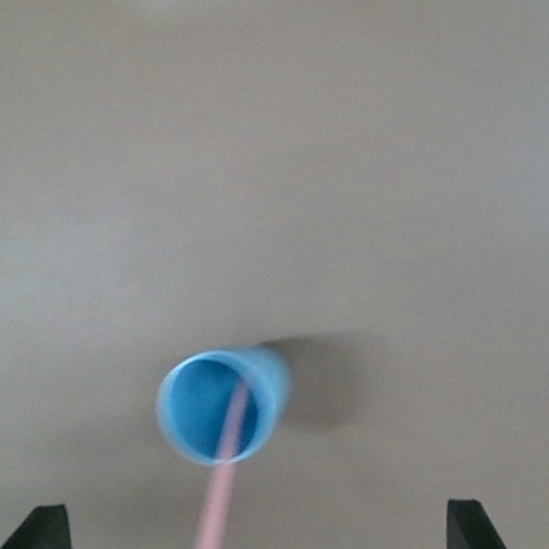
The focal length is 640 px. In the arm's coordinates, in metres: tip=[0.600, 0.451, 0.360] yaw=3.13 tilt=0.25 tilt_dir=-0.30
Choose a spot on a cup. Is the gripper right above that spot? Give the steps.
Cup: pixel (220, 408)
Spot straight below the gripper: (393, 332)
Gap right in the image ≈ -0.140 m
Gap up in the image ≈ -0.061 m
Image right, in the arm's axes = (cos(yaw), sin(yaw)) = (cos(3.13), sin(3.13)) = (-1.000, 0.012)
Image up, in the arm's axes = (-sin(yaw), cos(yaw)) = (-0.012, -1.000)
Move = gap right · image right + gap up · image up = -0.140 · (-1.000, 0.012) + (-0.061) · (-0.012, -1.000) = (0.141, 0.059) m
Target = tip + move = (0.600, 0.451) + (0.141, 0.059) = (0.741, 0.510) m
Distance to move = √(0.141² + 0.059²) = 0.153 m
Lined up (within 0.02 m)? 0.153 ≥ 0.02, so no
